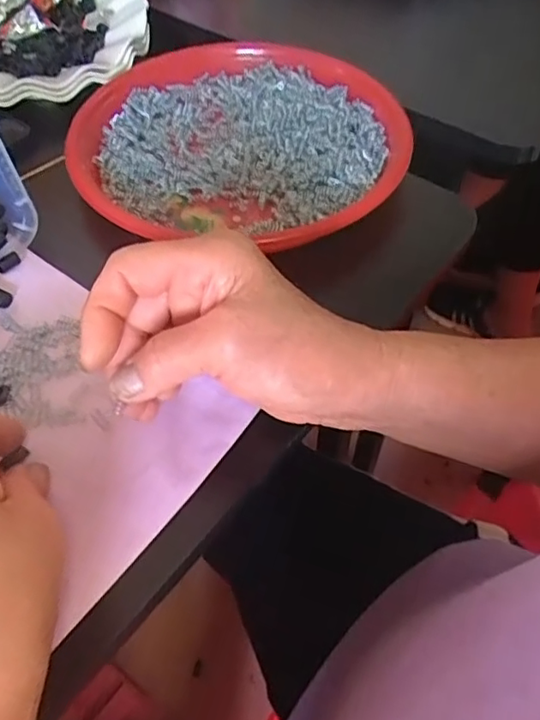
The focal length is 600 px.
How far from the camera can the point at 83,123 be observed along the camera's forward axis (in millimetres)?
403

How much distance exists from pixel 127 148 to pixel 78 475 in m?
0.253

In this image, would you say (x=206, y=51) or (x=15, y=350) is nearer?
(x=15, y=350)

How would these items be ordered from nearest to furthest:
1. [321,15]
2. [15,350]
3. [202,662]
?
[15,350], [321,15], [202,662]

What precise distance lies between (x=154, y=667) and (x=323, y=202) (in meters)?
0.755

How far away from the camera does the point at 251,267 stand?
9.55 inches

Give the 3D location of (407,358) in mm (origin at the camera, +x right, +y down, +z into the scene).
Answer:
(61, -1, 269)

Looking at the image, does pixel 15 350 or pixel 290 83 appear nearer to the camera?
pixel 15 350

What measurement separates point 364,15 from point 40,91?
42.1 centimetres

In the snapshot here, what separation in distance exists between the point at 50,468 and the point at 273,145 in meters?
0.272

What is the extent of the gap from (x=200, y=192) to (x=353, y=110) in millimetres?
139

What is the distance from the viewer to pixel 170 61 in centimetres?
47.2

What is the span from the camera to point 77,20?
502mm

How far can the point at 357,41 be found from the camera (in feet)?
2.422

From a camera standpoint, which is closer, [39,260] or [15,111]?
[39,260]

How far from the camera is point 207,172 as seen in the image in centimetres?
41.8

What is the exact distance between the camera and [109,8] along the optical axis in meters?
0.518

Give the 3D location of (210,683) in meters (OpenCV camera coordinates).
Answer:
(-0.088, 0.473, 0.897)

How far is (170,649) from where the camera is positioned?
2.923 ft

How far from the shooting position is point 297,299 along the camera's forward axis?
0.829 ft

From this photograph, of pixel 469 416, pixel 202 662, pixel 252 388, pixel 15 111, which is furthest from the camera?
pixel 202 662

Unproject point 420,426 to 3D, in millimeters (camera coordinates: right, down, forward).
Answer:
(72, 32, 293)

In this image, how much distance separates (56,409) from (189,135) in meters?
0.248
